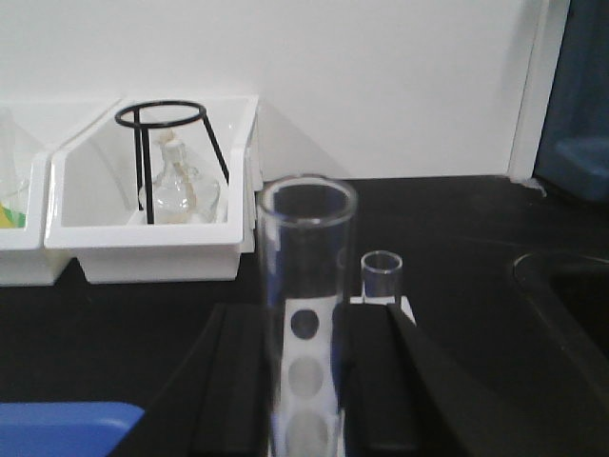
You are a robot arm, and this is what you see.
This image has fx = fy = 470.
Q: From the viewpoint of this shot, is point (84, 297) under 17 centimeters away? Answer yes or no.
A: No
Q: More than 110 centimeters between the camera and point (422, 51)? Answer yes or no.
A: No
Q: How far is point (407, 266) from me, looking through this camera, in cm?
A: 43.2 centimeters or so.
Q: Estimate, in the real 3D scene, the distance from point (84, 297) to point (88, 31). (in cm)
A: 29.9 centimeters or so.
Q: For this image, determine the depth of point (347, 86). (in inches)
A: The camera is 21.7 inches from point (347, 86).
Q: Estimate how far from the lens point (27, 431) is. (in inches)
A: 10.0 inches, roughly.
